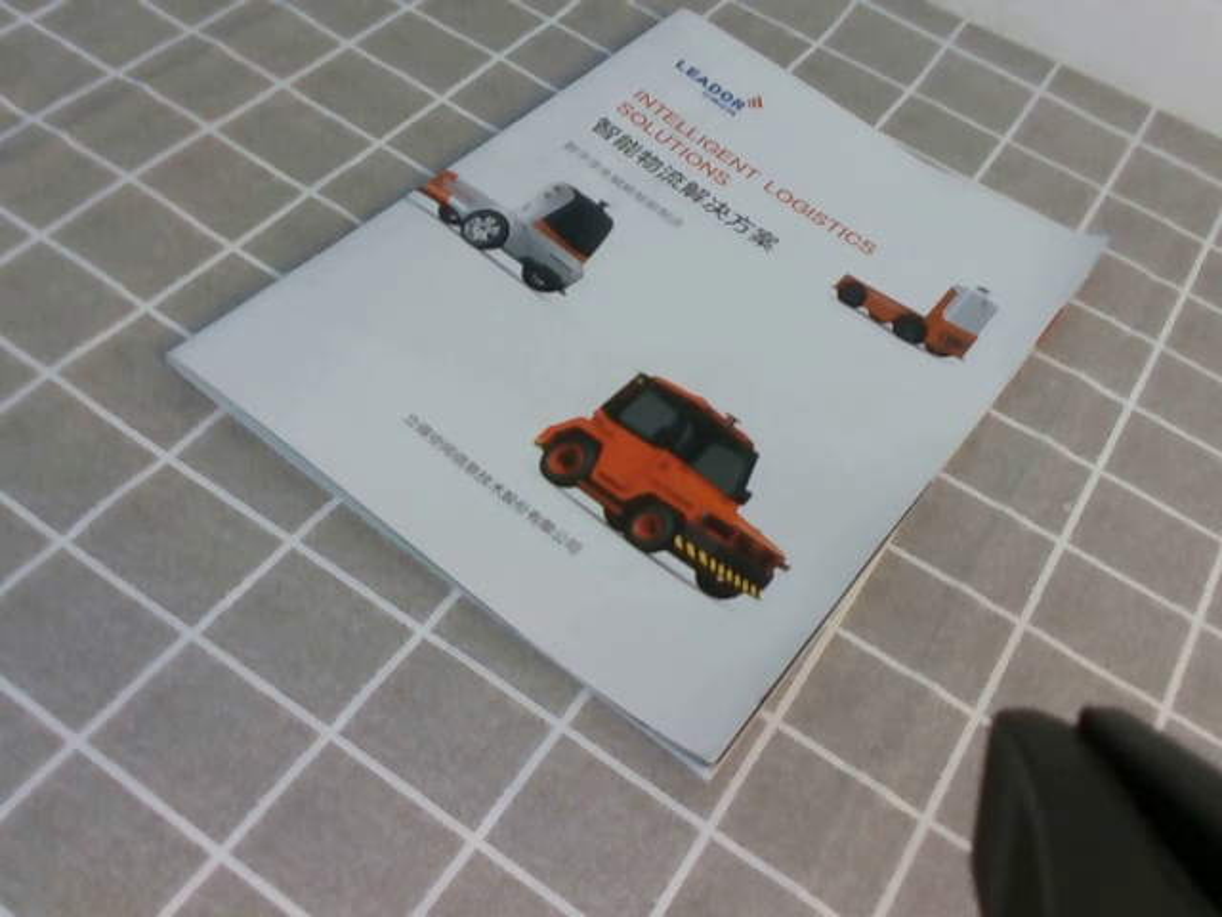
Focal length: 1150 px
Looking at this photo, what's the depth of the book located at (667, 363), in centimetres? 41.4 centimetres.
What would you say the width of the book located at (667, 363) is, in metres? 0.216 metres.
